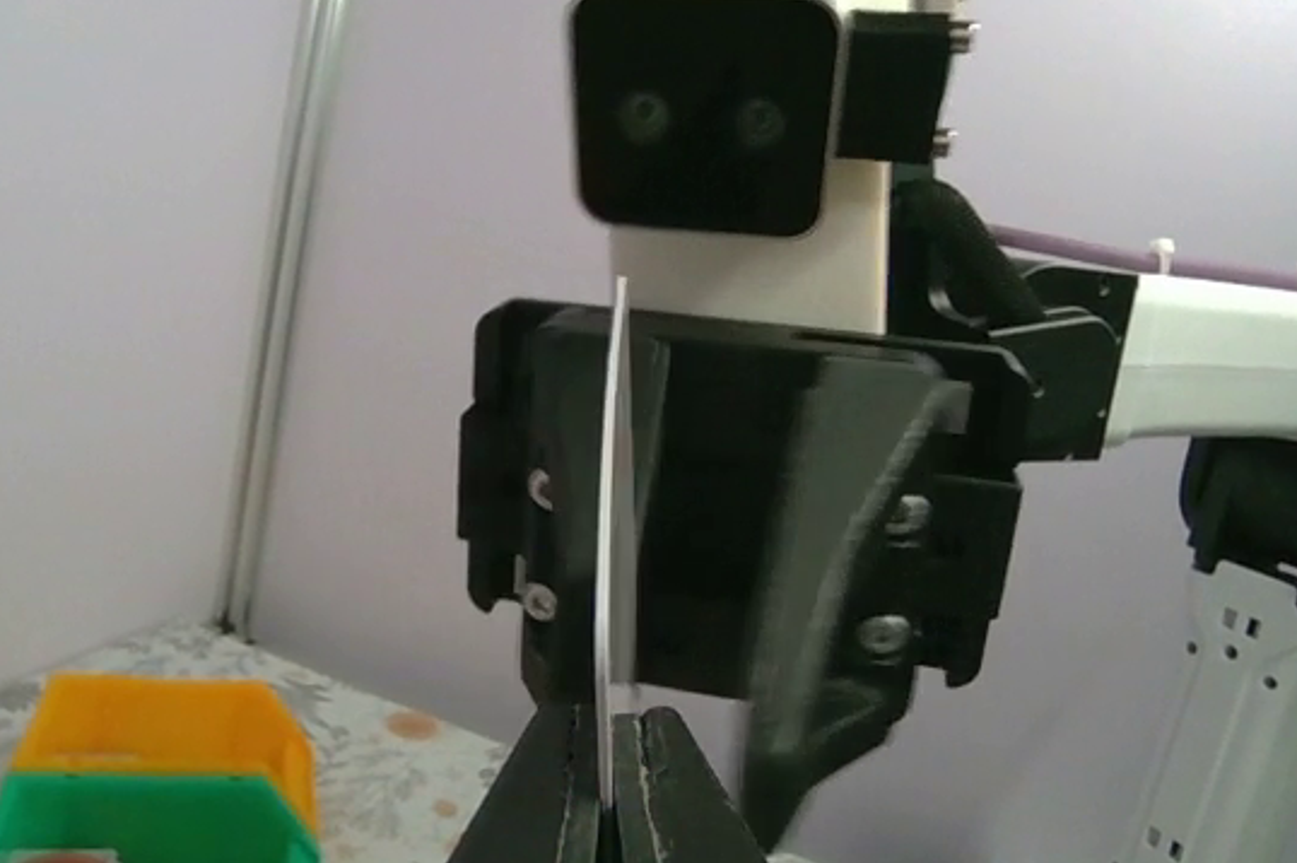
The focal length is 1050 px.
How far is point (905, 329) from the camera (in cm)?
27.4
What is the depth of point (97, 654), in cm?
88.4
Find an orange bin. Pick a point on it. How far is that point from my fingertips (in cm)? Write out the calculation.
Where the fingertips would meet: pixel (610, 765), depth ≈ 9.5 cm
Orange bin: pixel (141, 726), depth ≈ 70.0 cm
Ahead = object depth - fingertip depth = 70.0 - 9.5 = 60.5 cm
Right of the fingertips ≈ -30.5 cm
Down from the fingertips ≈ 19.4 cm
Total distance = √(ahead² + right² + down²) = √(60.5² + (-30.5)² + 19.4²) = 70.5 cm
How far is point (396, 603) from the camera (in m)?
0.978
